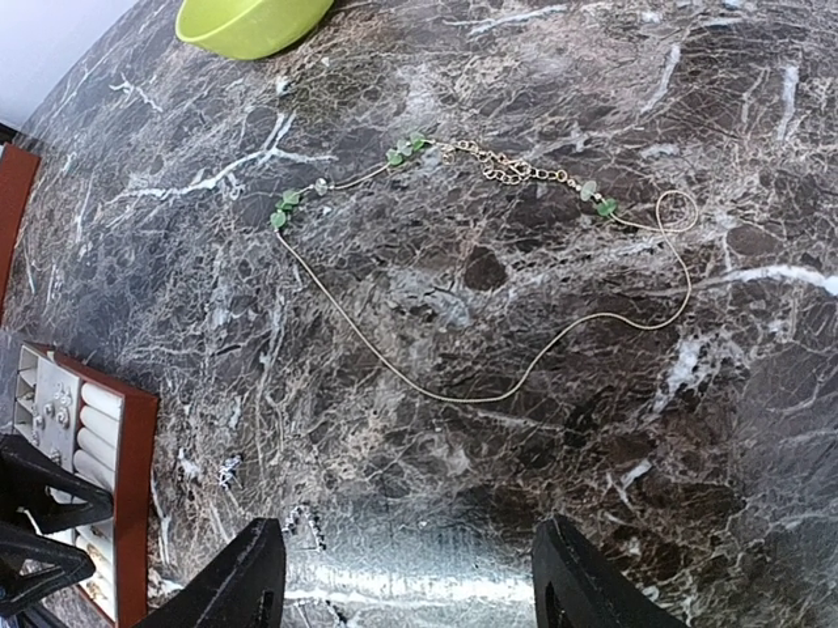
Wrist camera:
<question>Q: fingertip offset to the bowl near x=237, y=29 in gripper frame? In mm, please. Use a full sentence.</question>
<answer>Seen from the gripper's frame, the fingertips reach the bowl near x=237, y=29 by moving 88 mm to the left, 139 mm up and 171 mm forward.</answer>
